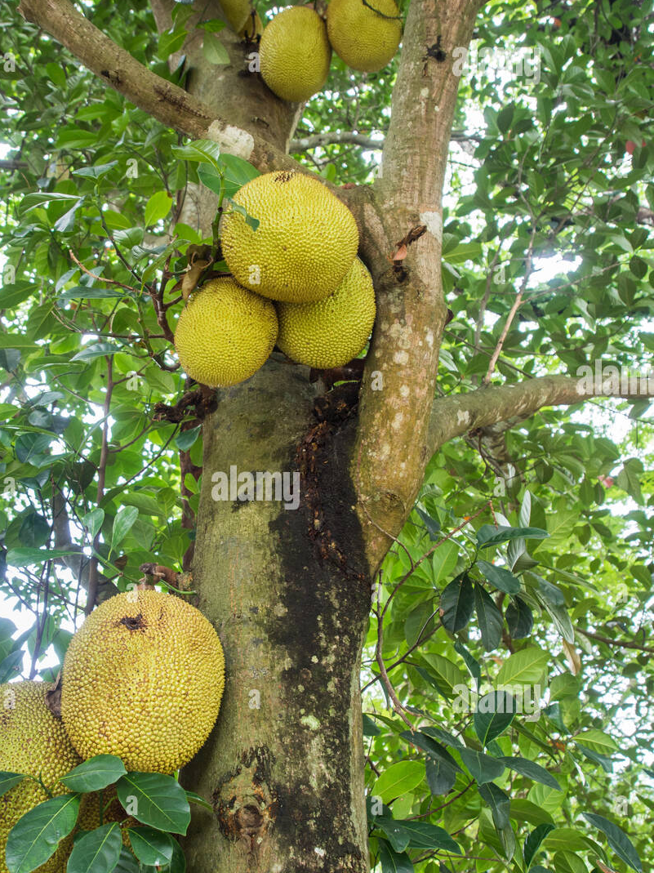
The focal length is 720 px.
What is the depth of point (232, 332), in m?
1.44
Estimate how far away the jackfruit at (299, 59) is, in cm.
201.2
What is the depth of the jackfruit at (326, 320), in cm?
145.1
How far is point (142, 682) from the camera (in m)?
1.10
